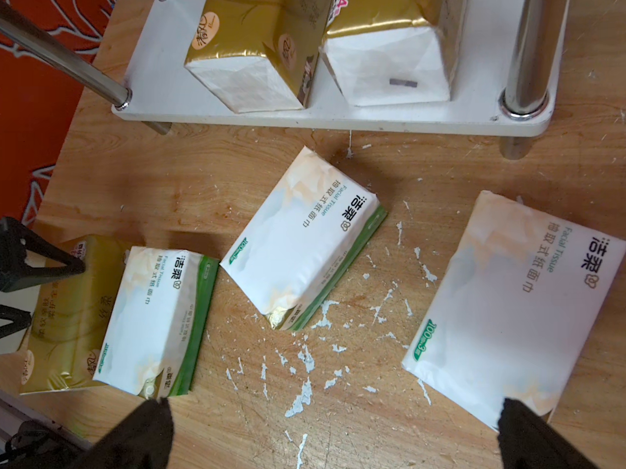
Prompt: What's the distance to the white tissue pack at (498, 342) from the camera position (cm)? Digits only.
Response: 20.8

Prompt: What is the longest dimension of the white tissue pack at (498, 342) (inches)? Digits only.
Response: 5.1

